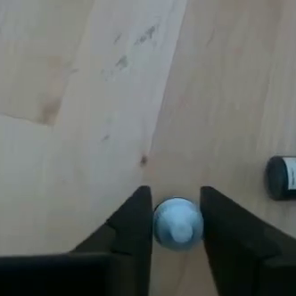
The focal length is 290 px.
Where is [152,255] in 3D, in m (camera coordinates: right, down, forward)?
(0.002, 0.044, 0.119)

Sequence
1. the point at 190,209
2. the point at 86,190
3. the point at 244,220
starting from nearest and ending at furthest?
the point at 244,220, the point at 190,209, the point at 86,190

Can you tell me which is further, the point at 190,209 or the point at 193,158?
the point at 193,158

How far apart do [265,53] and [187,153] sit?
60mm

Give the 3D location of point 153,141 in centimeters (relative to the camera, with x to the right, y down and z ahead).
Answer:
(0.3, -0.3, 12.7)

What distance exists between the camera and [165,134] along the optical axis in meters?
0.127

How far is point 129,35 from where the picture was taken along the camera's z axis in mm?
136

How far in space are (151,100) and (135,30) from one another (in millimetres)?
36

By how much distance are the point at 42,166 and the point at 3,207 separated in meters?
0.024

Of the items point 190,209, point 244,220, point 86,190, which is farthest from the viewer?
point 86,190

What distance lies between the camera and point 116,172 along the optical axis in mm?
125

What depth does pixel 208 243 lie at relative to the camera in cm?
9.5

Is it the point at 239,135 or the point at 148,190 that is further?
the point at 239,135

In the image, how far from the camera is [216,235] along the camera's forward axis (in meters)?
0.086

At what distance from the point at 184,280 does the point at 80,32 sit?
120mm

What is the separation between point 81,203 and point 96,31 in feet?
0.263

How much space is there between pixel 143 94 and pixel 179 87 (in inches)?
0.66

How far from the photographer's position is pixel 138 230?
0.234ft

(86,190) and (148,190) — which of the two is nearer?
(148,190)

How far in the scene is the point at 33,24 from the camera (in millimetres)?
138

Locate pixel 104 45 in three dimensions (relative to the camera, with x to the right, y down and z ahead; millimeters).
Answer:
(-20, -48, 135)

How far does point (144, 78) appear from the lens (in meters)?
0.132

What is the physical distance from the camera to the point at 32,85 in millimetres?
132
